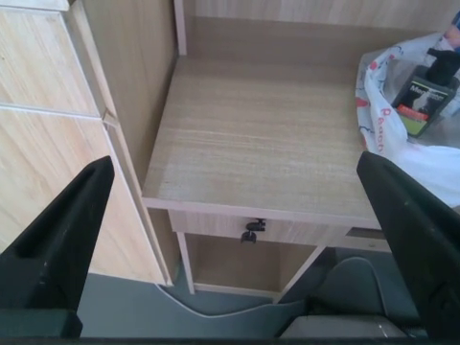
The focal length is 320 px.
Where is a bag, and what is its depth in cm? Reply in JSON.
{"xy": [455, 163], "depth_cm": 36.9}
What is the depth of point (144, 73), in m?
0.462
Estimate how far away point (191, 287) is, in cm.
97.0
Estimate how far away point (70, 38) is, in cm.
28.3
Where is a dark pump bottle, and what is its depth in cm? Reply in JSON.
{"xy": [425, 96], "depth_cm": 44.6}
